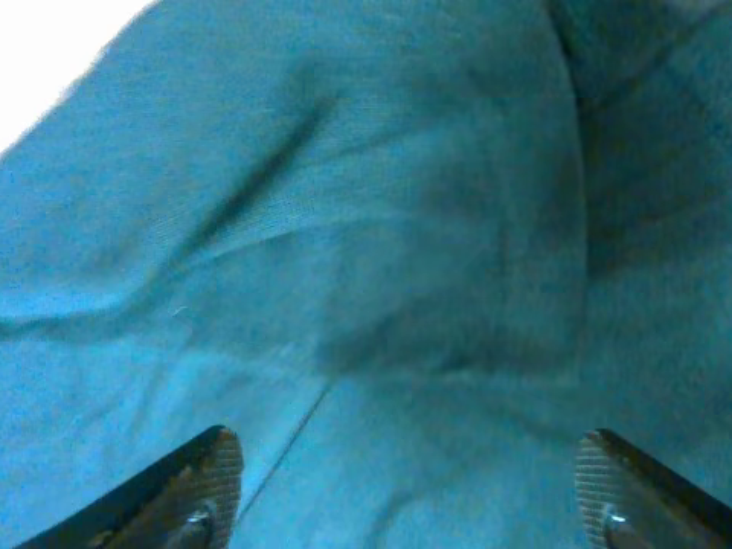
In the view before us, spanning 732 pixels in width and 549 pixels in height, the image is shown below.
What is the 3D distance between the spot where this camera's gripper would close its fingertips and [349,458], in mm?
81

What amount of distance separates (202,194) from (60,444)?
151 mm

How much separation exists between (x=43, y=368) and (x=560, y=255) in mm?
207

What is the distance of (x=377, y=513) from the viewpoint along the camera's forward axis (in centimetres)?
17.3

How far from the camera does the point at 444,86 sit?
11.9cm

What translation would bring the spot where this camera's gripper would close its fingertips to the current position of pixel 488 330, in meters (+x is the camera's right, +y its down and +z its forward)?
(0.027, -0.019, 0.042)

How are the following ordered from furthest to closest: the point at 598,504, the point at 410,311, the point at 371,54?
the point at 410,311, the point at 371,54, the point at 598,504

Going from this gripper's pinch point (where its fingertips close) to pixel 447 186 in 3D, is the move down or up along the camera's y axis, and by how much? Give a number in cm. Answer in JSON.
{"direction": "up", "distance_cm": 5.7}

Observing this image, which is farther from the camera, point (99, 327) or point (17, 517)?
point (17, 517)

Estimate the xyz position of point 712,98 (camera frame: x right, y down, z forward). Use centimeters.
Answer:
(7.5, -3.8, 10.0)

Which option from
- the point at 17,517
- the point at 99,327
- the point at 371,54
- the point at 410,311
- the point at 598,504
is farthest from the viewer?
the point at 17,517

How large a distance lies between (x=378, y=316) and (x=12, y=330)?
0.159 meters

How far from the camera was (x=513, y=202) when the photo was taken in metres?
0.123

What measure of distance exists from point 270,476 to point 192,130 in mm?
124

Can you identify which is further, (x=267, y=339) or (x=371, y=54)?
(x=267, y=339)

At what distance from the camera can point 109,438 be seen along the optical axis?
0.707 ft

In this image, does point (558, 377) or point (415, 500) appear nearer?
point (558, 377)

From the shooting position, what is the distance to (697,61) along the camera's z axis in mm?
99

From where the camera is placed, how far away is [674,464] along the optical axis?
0.129m

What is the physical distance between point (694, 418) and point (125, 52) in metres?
0.189

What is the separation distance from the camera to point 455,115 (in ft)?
0.397

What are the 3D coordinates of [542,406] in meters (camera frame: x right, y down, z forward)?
(0.050, 0.038, 0.137)

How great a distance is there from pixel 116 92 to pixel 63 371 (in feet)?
0.389

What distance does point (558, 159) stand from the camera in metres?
0.115

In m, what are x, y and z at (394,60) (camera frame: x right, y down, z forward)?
(0.007, -0.053, 0.121)

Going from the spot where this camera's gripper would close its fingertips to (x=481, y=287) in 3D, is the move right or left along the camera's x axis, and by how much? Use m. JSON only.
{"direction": "right", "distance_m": 0.024}

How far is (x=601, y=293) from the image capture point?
0.400 ft
